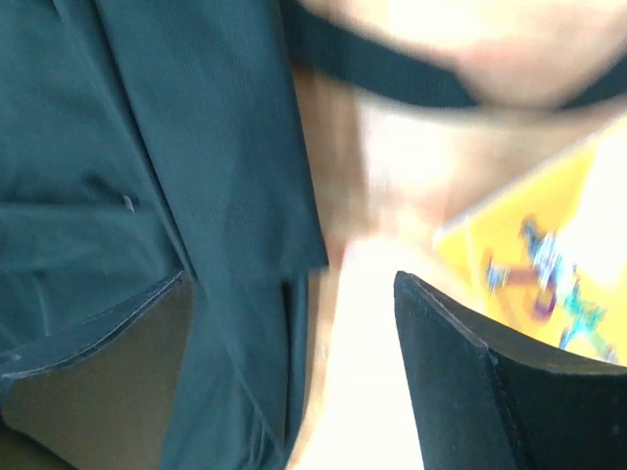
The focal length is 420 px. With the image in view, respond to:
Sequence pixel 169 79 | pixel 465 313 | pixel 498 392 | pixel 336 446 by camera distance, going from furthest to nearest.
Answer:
pixel 336 446
pixel 169 79
pixel 465 313
pixel 498 392

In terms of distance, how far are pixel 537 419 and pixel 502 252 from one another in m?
0.105

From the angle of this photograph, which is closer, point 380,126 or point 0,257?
point 380,126

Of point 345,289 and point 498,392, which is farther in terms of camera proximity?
point 345,289

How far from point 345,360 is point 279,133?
12.2cm

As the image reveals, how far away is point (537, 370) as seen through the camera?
0.065 metres

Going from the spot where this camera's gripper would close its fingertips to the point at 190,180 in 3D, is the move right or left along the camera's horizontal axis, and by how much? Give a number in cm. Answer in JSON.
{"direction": "left", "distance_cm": 4.4}

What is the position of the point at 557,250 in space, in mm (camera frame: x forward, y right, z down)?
(153, 87, 5)

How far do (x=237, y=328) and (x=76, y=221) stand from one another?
0.459 feet

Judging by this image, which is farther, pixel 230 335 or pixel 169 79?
pixel 230 335

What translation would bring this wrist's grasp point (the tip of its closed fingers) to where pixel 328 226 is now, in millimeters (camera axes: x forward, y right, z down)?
(61, 21, -21)

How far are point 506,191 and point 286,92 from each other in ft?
0.312

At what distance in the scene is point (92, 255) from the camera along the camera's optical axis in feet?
0.897

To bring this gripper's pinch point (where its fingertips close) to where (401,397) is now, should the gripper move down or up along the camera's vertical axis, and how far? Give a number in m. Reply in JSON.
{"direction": "down", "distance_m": 0.064}

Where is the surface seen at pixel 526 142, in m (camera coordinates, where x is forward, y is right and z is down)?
(0.164, 0.081, -0.036)

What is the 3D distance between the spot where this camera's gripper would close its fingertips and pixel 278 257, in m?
0.046

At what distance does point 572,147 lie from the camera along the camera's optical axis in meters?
0.158

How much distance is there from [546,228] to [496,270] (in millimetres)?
23

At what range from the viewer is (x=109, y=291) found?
0.280 meters

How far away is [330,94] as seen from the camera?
0.195 meters

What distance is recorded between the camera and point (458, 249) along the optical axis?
168 mm

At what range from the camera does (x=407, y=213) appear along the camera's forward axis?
7.53 inches

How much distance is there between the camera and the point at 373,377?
21.7cm

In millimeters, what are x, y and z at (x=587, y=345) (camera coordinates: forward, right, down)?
(154, 98, 39)

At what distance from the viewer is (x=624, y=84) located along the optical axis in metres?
0.147

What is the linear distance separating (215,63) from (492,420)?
6.49 inches

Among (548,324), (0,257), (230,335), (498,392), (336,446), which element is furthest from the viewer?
(0,257)
